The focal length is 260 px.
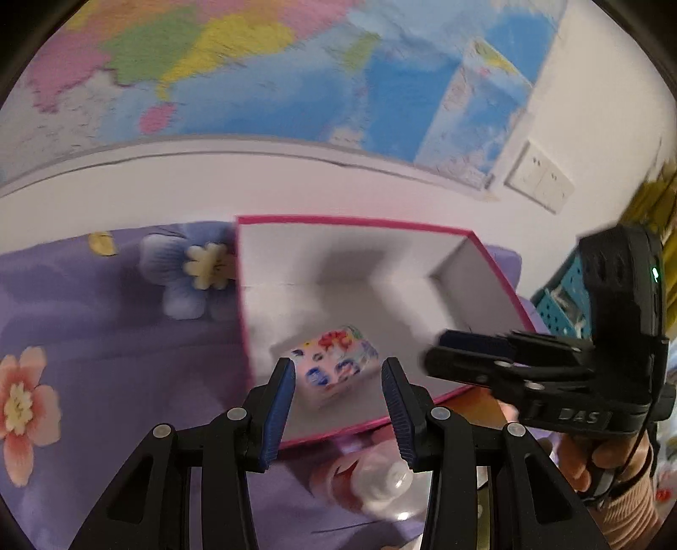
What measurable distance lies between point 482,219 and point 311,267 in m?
0.302

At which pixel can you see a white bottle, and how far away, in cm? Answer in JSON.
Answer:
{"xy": [381, 482], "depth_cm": 9.1}

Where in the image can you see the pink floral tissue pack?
[332,368]

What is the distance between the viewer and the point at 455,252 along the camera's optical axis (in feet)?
1.046

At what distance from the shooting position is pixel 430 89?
203mm

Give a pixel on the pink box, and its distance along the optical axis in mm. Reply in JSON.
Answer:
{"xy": [356, 224], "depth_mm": 247}

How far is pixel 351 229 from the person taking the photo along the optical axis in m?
0.249

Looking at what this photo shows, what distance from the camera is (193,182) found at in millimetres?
214

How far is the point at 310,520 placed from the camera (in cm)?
14.3

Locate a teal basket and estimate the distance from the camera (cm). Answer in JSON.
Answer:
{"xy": [563, 305], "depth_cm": 64.1}

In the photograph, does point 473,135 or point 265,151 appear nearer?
point 265,151

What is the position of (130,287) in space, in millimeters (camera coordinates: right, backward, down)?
(-229, -218, -9)

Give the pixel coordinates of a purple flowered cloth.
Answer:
(106, 347)

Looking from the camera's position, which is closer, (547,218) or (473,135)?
(473,135)

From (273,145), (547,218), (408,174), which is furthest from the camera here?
(547,218)

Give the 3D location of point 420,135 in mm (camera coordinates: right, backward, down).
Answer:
(90, -246, -181)

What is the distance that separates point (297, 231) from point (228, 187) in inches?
3.55

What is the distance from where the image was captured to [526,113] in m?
0.230

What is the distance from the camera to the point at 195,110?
0.540 feet

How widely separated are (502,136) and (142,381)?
0.500 metres

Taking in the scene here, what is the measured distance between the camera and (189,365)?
199 mm

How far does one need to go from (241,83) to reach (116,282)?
0.238 m
